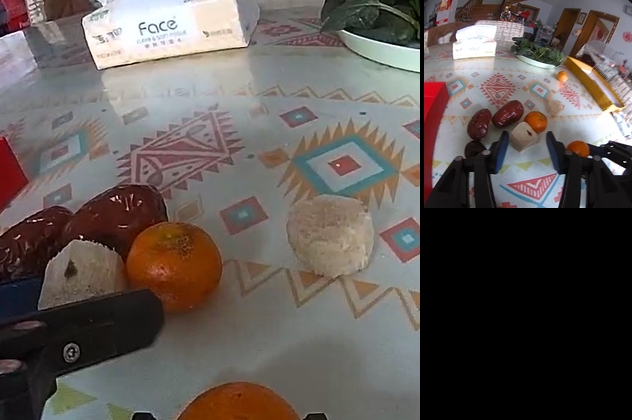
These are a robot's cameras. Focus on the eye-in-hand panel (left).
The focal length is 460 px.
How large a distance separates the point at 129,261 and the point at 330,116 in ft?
0.51

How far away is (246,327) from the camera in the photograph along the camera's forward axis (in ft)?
0.51

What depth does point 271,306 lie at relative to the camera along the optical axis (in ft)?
0.53

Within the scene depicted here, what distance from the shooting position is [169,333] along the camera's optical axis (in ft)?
0.53

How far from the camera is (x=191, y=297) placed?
154 millimetres

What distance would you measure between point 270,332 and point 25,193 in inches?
7.41

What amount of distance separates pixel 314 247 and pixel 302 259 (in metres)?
0.01

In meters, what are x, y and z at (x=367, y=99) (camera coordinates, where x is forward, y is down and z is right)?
(0.264, -0.070, 0.094)

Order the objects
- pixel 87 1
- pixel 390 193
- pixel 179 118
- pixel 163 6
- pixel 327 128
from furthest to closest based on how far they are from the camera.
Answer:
pixel 87 1
pixel 163 6
pixel 179 118
pixel 327 128
pixel 390 193

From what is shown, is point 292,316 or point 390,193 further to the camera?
point 390,193

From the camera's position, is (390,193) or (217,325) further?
(390,193)

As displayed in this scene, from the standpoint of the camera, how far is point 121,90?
35.9 cm

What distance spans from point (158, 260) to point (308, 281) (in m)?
0.06

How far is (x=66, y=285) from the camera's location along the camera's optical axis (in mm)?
150

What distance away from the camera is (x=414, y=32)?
288 millimetres

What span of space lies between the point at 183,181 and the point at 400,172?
10.7 cm

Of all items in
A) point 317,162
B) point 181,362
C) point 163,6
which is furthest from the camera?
point 163,6

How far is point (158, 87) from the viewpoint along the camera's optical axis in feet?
1.13

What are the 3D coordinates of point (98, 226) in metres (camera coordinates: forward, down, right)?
(0.176, 0.006, -0.044)

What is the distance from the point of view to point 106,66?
1.326ft

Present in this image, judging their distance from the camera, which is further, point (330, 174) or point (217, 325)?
point (330, 174)

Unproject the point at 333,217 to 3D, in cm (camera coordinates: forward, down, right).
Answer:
(16.1, 0.2, 4.4)
